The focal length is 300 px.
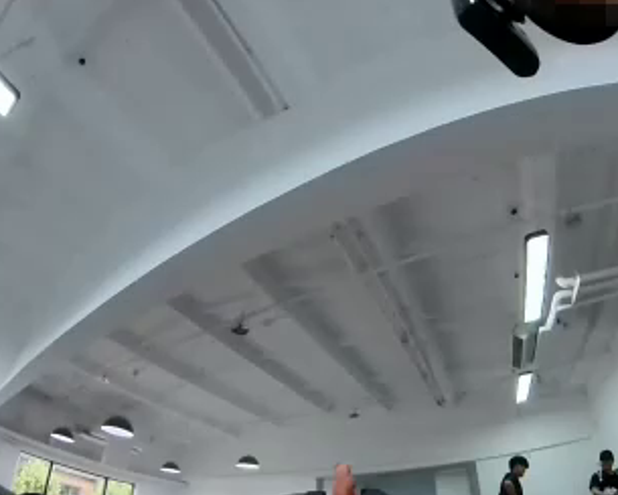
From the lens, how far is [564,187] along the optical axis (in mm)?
2323

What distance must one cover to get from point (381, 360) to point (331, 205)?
4.30 m

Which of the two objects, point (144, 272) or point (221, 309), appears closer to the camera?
point (144, 272)

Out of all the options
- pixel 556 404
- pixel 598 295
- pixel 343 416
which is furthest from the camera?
pixel 343 416

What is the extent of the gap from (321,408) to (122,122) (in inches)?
242.05

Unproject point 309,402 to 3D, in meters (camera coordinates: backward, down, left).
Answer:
(-5.912, 3.236, 0.048)

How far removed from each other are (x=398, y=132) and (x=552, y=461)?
20.984 feet

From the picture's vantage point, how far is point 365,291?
3769mm

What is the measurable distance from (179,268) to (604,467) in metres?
4.58

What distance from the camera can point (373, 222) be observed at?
9.238 feet

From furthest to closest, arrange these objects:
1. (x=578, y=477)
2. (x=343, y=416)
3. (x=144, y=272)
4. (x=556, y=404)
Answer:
(x=343, y=416) → (x=556, y=404) → (x=578, y=477) → (x=144, y=272)

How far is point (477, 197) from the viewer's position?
263.3cm

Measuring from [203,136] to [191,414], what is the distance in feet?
20.59

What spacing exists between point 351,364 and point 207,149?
382.1 cm

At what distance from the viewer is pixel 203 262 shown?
57.56 inches

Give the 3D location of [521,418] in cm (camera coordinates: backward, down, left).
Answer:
(-451.5, 311.7, -421.5)

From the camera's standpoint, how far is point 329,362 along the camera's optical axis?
16.447 feet

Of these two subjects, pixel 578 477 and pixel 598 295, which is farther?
pixel 578 477

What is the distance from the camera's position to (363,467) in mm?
5168

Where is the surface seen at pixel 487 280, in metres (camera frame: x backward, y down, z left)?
(-3.259, 0.295, -2.066)

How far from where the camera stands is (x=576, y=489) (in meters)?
3.10

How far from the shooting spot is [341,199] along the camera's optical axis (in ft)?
3.98

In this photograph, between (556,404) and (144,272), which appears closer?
(144,272)
